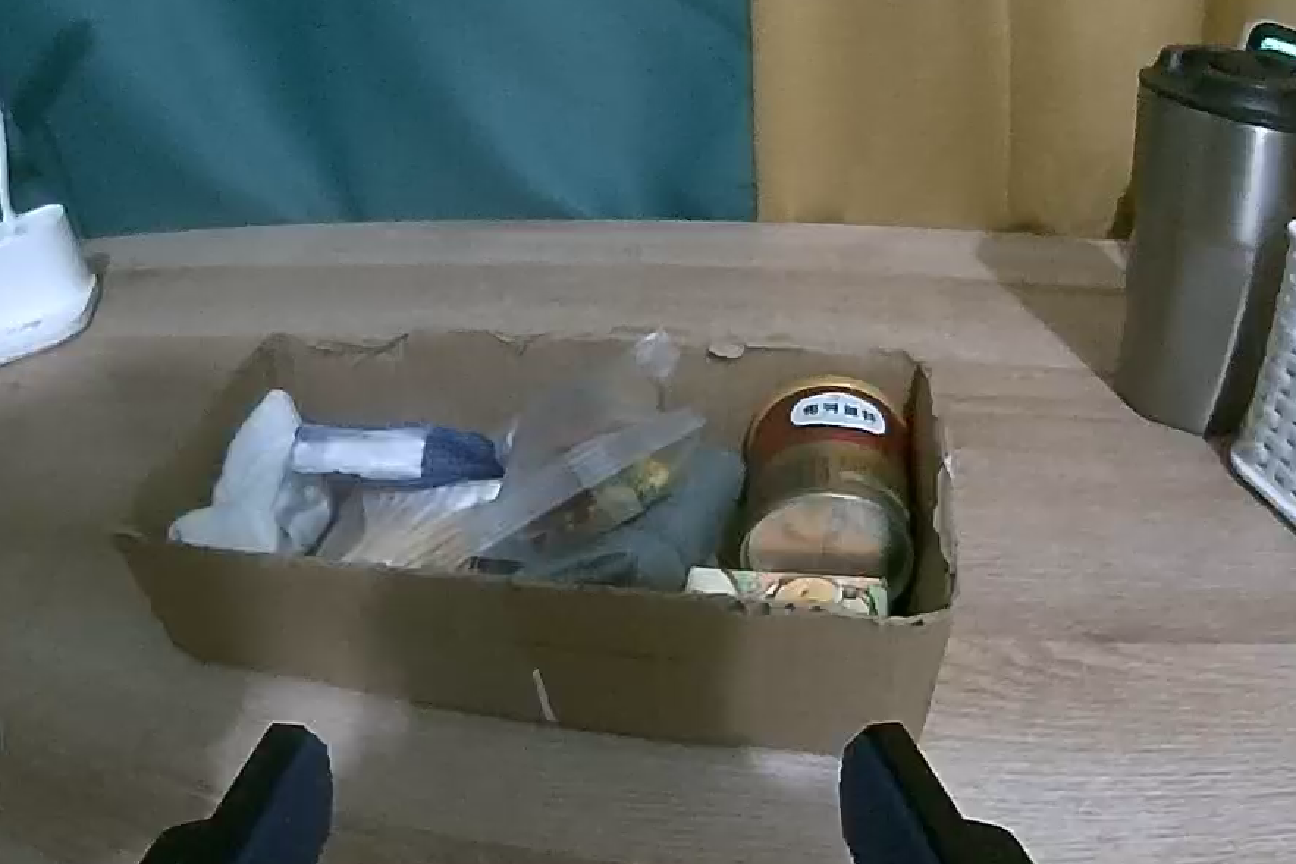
Question: How wide is the can seen at (829, 439) where the fingers would close on it (millimeters)? Digits only.
Answer: 51

Question: Who's closer to the camera, the lamp seen at (30, 286) or the box seen at (715, 671)?
Answer: box

Question: From the camera, how far is the can seen at (829, 439) (millimeters)? Digits only.
Answer: 275

